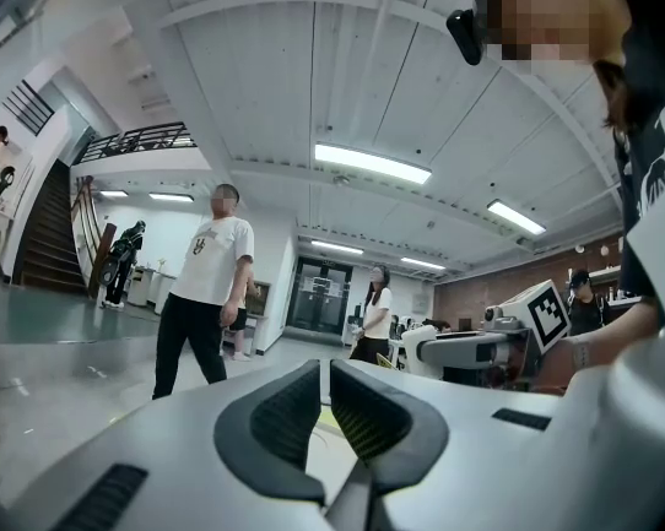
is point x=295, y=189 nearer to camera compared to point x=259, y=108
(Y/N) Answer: N.
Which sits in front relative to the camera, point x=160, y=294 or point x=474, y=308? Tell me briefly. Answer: Point x=160, y=294.
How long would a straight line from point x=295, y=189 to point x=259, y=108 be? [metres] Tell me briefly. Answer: About 1.53 m, straight-line.
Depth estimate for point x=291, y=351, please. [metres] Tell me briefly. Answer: The camera is 3.62 m from point x=291, y=351.
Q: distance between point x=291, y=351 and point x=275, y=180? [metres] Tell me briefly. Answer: They're about 3.33 m apart.
